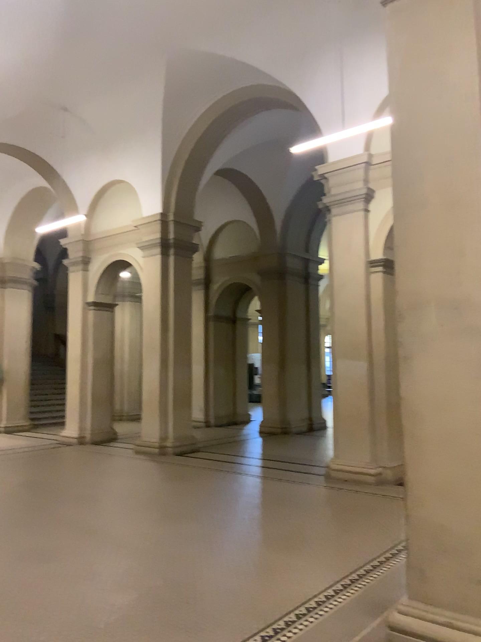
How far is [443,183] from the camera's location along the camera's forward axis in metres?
3.10

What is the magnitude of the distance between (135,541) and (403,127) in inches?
159

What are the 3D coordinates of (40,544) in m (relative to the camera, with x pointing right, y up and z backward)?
(-1.79, -2.06, -4.79)

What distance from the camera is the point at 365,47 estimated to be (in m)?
3.46

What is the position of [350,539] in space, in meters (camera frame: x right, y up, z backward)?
(1.01, -2.04, -4.83)

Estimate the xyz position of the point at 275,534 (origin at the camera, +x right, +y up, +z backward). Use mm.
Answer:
(338, -2057, -4988)

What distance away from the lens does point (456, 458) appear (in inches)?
116

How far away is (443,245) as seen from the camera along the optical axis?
3080 millimetres

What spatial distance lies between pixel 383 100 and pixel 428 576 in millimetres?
2861

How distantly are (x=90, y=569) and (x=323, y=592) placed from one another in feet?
6.03

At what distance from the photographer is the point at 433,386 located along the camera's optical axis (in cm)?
306

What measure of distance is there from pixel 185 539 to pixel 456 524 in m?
2.73

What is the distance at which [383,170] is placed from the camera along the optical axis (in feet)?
11.0

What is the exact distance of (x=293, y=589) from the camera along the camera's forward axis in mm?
3852

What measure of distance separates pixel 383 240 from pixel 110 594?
309 centimetres

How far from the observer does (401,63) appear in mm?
3326

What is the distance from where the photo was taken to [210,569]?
423 centimetres
